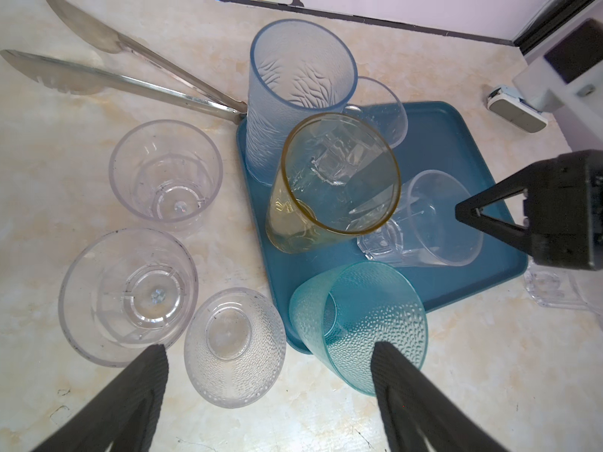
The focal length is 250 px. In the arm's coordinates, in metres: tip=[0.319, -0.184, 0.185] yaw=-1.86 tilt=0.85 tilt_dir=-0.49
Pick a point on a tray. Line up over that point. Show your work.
Tray: at (438, 145)
Spot straight below the gripper: (236, 339)
Gap right in the picture ~ 0.314 m
Gap up in the picture ~ 0.252 m
Picture right, in the arm's axes = (cos(yaw), sin(yaw)) = (cos(-1.86), sin(-1.86)) = (-0.285, -0.958)
Picture up, in the arm's axes = (-sin(yaw), cos(yaw)) = (0.958, -0.285)
Move = gap right * picture right + gap up * picture up = 0.314 * (-0.285, -0.958) + 0.252 * (0.958, -0.285) = (0.152, -0.373) m
Target = tip + move = (0.319, -0.184) + (0.152, -0.373) = (0.471, -0.557) m
Length of the move = sqrt(0.152**2 + (-0.373)**2) = 0.403 m
Lined up already (within 0.02 m)? 0.403 >= 0.02, so no
